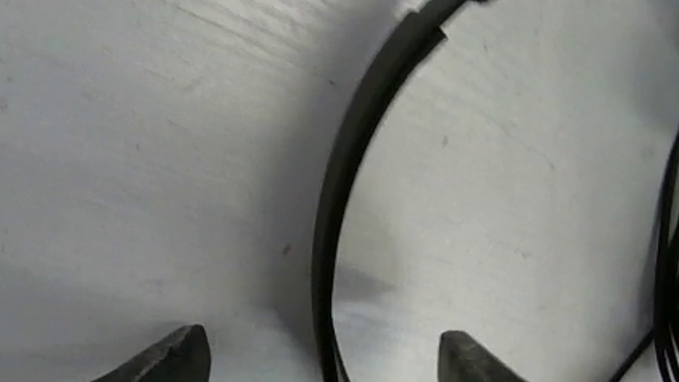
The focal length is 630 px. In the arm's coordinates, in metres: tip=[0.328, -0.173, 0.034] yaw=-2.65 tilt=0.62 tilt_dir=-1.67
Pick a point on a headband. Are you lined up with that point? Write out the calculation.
Headband: at (340, 202)
Going straight down, the gripper lands at: (309, 328)
Error right in the picture ~ 0.008 m
Error up in the picture ~ 0.032 m
Picture right, in the arm's axes = (cos(yaw), sin(yaw)) = (cos(-2.65), sin(-2.65)) = (-0.882, -0.472)
Picture up, in the arm's axes = (-sin(yaw), cos(yaw)) = (0.472, -0.882)
Move = error right * picture right + error up * picture up = 0.008 * (-0.882, -0.472) + 0.032 * (0.472, -0.882) = (0.008, -0.032) m
Goal = tip + move = (0.328, -0.173) + (0.008, -0.032) = (0.336, -0.205) m
Length of the move = sqrt(0.008**2 + (-0.032)**2) = 0.033 m
Lined up (within 0.02 m)? 0.033 >= 0.02, so no
